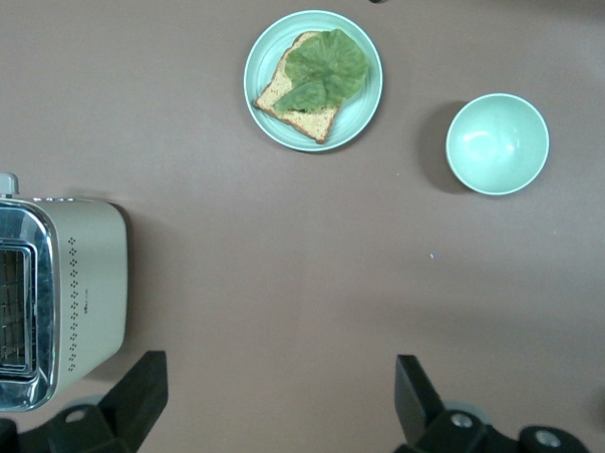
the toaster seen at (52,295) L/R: left
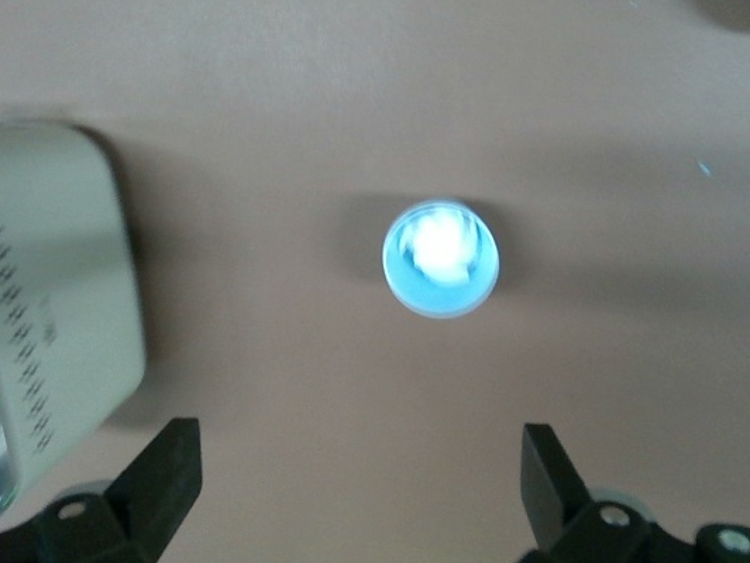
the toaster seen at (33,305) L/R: left
